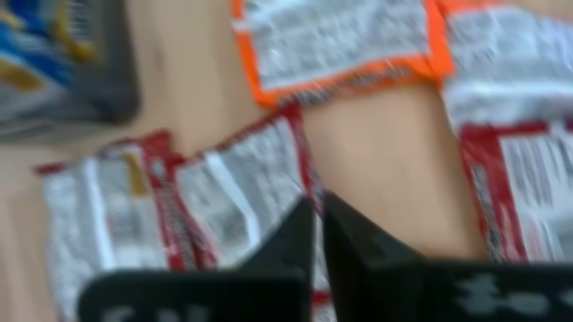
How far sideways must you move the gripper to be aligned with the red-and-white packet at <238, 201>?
I'd say 4.3 cm left.
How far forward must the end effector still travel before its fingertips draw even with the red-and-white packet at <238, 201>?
Around 8.4 cm to go.
